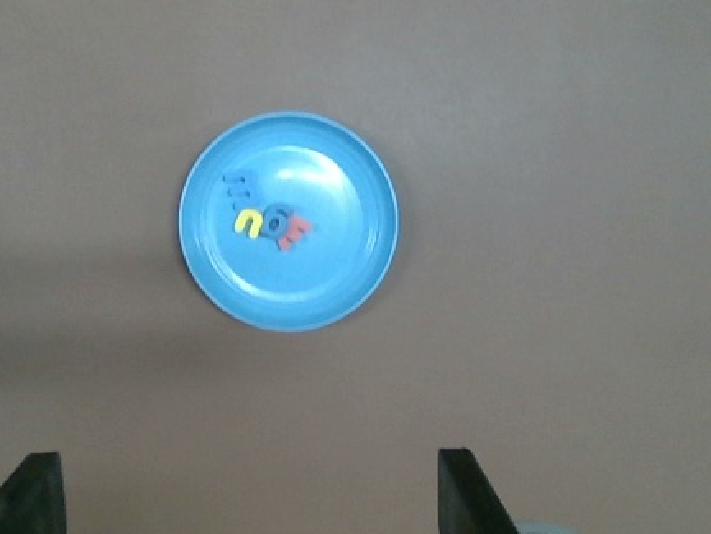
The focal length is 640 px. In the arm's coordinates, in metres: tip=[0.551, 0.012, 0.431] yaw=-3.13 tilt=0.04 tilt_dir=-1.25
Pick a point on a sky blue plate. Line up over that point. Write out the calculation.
Sky blue plate: at (288, 220)
Where the gripper would land: (284, 255)
Gap right in the image ≈ 0.003 m
Gap up in the image ≈ 0.032 m
Image right, in the arm's axes = (cos(yaw), sin(yaw)) = (cos(-3.13), sin(-3.13)) = (-1.000, -0.012)
Image up, in the arm's axes = (-sin(yaw), cos(yaw)) = (0.012, -1.000)
Move = gap right × image right + gap up × image up = 0.003 × (-1.000, -0.012) + 0.032 × (0.012, -1.000) = (-0.003, -0.032) m
New position = tip + move = (0.551, 0.012) + (-0.003, -0.032) = (0.548, -0.020) m
Length of the move = √((-0.003)² + (-0.032)²) = 0.032 m
Lined up to begin with (within 0.02 m)? 0.032 ≥ 0.02, so no
